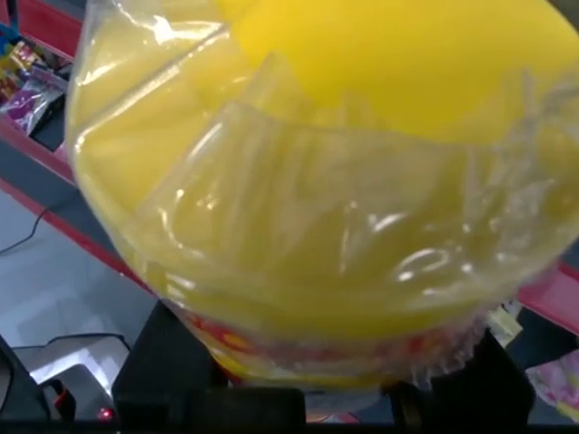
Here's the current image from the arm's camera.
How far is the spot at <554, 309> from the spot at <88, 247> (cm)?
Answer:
around 113.4 centimeters
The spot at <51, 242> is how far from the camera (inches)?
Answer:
around 46.1 inches
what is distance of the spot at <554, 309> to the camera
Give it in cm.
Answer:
around 27.4 centimeters
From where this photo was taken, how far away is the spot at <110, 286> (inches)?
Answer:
around 44.5 inches
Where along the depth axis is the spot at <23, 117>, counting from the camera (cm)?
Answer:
around 76.8 centimeters
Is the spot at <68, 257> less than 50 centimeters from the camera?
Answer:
no
